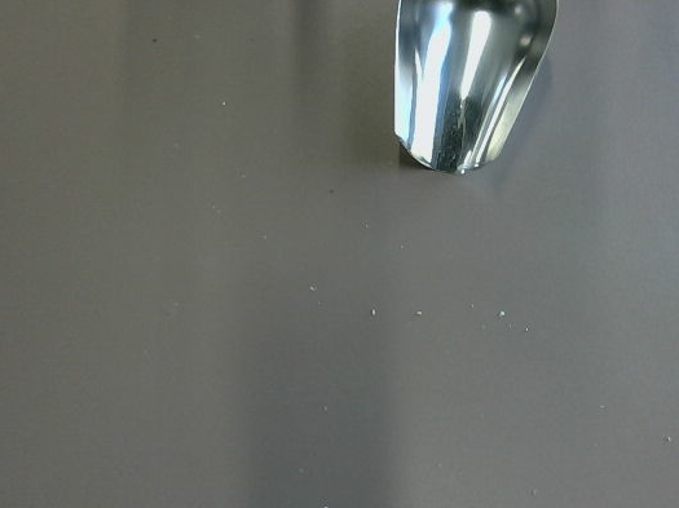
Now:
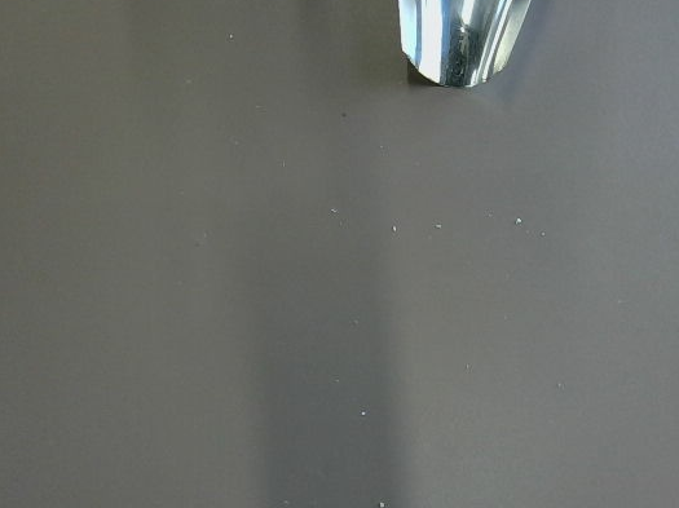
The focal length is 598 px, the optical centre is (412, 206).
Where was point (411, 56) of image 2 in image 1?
[404, 138]
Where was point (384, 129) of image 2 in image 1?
[371, 209]
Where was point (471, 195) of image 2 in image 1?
[455, 283]
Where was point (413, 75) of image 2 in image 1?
[404, 157]
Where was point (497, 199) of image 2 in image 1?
[481, 289]
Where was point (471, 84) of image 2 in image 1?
[462, 170]
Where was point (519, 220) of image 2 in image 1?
[502, 313]
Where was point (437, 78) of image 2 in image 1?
[429, 162]
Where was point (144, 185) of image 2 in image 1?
[118, 248]
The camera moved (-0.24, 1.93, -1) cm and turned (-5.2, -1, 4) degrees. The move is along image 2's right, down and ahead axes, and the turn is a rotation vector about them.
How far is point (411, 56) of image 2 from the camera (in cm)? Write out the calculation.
In image 1: (404, 138)
Lens distortion: small
With the camera's turn undone = (404, 138) rotated by (5.2, 1, -4) degrees = (408, 83)
Disparity in y = 83 - 56 = 27 px
Pixels from centre = 83 - 206 = -123 px
Depth = (focal length * move down - pixels from centre * move ahead) / disparity = (598 * 1.93 - (-123) * (-1)) / 27 = (1154.14 - 123) / 27 = 1031.14 / 27 = 38.2 cm
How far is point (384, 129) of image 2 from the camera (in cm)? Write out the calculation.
In image 1: (371, 209)
Lens distortion: small
With the camera's turn undone = (371, 209) rotated by (5.2, 1, -4) degrees = (380, 157)
Disparity in y = 157 - 129 = 28 px
Pixels from centre = 157 - 206 = -49 px
Depth = (focal length * move down - pixels from centre * move ahead) / disparity = (598 * 1.93 - (-49) * (-1)) / 28 = (1154.14 - 49) / 28 = 1105.14 / 28 = 39.5 cm
